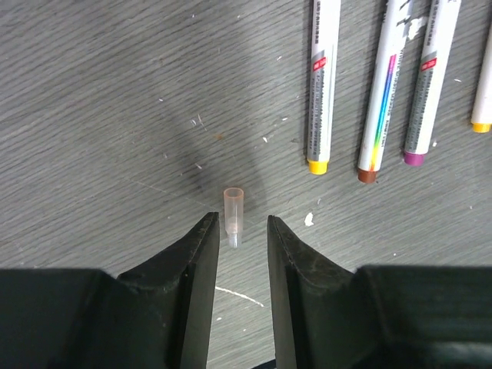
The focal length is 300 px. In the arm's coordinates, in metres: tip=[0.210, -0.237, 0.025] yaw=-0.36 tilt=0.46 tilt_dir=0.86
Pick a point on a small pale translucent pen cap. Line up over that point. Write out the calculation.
Small pale translucent pen cap: pixel (233, 195)
Going straight down, the gripper lands at: (238, 209)
Error right in the image ≈ -0.002 m
Error up in the image ≈ 0.007 m
Image right, in the arm's axes = (cos(yaw), sin(yaw)) = (cos(-0.36), sin(-0.36)) = (0.936, -0.352)
Image up, in the arm's axes = (-sin(yaw), cos(yaw)) = (0.352, 0.936)
Move = error right * image right + error up * image up = -0.002 * (0.936, -0.352) + 0.007 * (0.352, 0.936) = (0.001, 0.007) m
Target = tip + move = (0.210, -0.237) + (0.001, 0.007) = (0.211, -0.230) m
Length of the move = sqrt(0.001^2 + 0.007^2) = 0.007 m
Lined up to begin with (within 0.02 m)? 0.007 < 0.02, so yes
